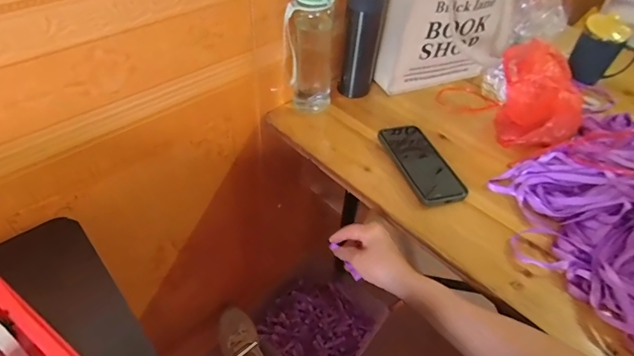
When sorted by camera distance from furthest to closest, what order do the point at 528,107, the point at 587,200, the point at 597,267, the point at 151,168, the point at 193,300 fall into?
1. the point at 193,300
2. the point at 528,107
3. the point at 151,168
4. the point at 587,200
5. the point at 597,267

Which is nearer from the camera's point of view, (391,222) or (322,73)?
(391,222)

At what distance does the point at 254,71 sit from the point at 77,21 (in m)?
0.28

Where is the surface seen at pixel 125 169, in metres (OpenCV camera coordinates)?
(-0.286, -0.013, 0.556)

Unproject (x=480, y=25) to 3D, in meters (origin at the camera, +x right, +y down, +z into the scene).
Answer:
(0.302, -0.283, 0.728)

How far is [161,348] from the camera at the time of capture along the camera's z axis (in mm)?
978

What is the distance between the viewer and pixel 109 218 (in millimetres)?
581

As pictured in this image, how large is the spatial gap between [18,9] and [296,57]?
37.4 cm

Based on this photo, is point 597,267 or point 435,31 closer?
point 597,267

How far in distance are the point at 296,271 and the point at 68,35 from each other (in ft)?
2.96

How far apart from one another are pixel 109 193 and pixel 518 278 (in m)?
0.57

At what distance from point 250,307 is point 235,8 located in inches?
35.30

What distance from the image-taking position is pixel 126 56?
0.46m

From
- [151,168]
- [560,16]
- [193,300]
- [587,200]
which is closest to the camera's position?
[587,200]

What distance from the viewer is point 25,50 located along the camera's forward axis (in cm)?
38.0

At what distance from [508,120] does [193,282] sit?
0.84 m

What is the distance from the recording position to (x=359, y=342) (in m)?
1.06

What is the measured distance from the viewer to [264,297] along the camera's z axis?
1.17 metres

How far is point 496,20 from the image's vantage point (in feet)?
2.33

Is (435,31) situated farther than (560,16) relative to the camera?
No

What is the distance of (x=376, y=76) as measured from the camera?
77.1 cm

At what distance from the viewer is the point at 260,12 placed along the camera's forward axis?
573 millimetres

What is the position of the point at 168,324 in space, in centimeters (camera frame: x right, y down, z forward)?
(-39.6, 38.9, 99.2)
